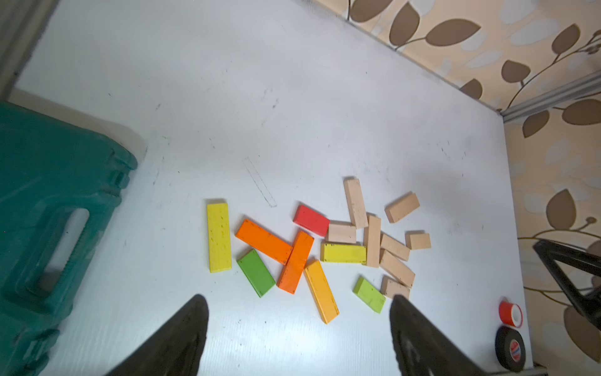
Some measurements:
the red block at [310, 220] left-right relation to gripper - right
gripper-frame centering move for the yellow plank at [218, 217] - 12 centimeters to the left / 8 centimeters down
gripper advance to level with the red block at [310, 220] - 23 centimeters
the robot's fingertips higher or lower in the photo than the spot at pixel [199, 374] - higher
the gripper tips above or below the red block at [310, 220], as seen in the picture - below
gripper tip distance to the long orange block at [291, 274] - 24 centimeters
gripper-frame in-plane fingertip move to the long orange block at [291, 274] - 1 centimeter to the left; 17 centimeters down
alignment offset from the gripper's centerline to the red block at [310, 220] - 2 centimeters to the right / 12 centimeters down
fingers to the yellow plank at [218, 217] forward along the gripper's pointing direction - 19 centimeters
